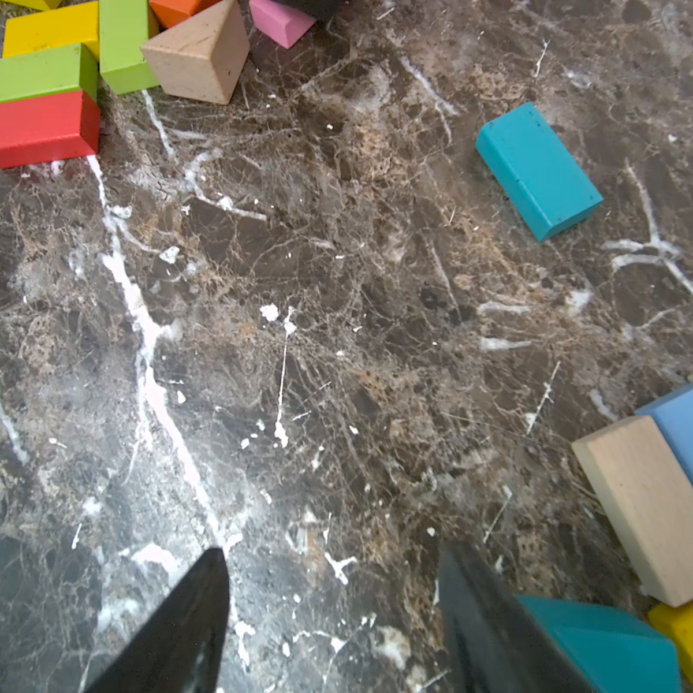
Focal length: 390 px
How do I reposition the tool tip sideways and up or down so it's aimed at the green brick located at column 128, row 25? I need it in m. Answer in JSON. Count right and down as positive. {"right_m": -0.123, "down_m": -0.142}
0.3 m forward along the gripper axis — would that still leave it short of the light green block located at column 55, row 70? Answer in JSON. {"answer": false}
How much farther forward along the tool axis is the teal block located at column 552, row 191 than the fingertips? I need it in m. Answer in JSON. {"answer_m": 0.131}
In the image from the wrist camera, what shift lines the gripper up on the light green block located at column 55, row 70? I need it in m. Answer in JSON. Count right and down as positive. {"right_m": -0.163, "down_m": -0.119}
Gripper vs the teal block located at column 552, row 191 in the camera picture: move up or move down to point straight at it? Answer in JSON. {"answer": "up"}
